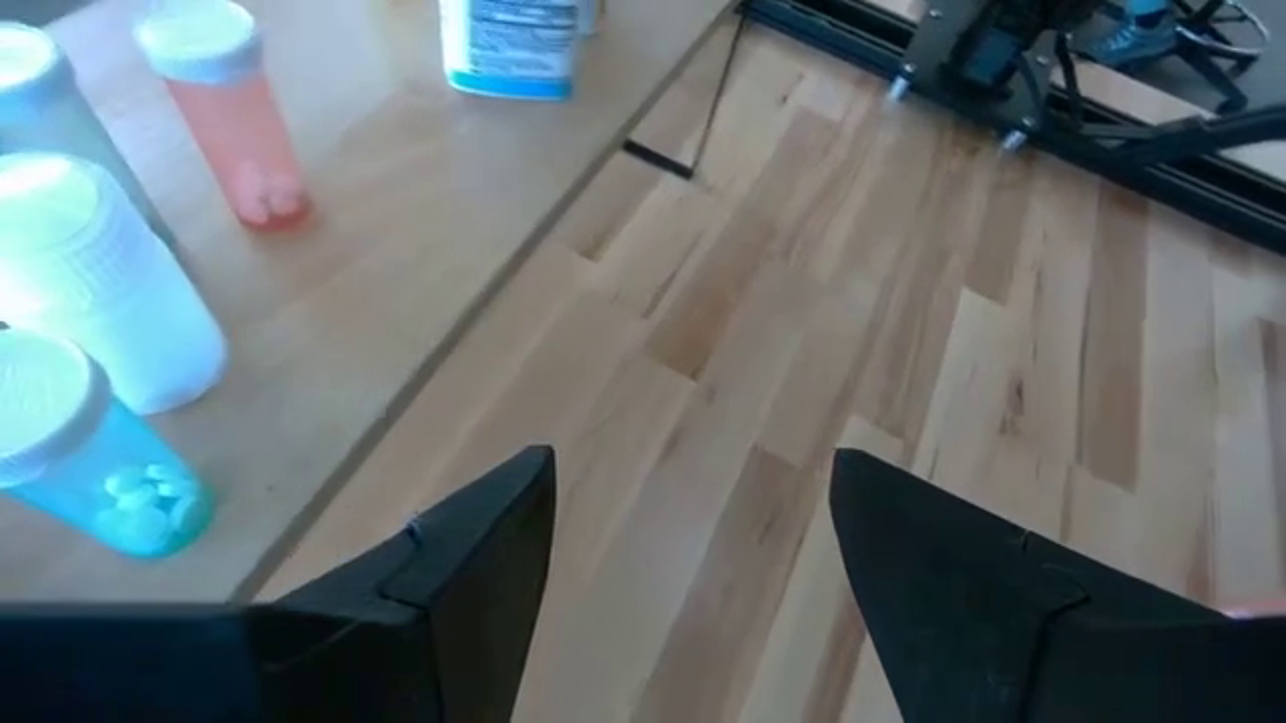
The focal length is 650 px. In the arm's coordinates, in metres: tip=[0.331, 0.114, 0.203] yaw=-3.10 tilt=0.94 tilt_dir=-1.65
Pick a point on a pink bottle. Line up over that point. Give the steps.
Pink bottle: pixel (197, 39)
Going straight down, the gripper lands at: (593, 674)
Offset right in the image ~ -0.121 m
Offset up in the image ~ 0.108 m
Image right, in the arm's axes = (cos(yaw), sin(yaw)) = (cos(-3.10), sin(-3.10)) = (-0.999, -0.042)
Image up, in the arm's axes = (-sin(yaw), cos(yaw)) = (0.042, -0.999)
Move = offset right * image right + offset up * image up = -0.121 * (-0.999, -0.042) + 0.108 * (0.042, -0.999) = (0.125, -0.103) m
Goal = tip + move = (0.331, 0.114) + (0.125, -0.103) = (0.456, 0.011) m
Length of the move = sqrt(0.125**2 + (-0.103)**2) = 0.162 m
Lined up to begin with (within 0.02 m)? 0.162 >= 0.02, so no
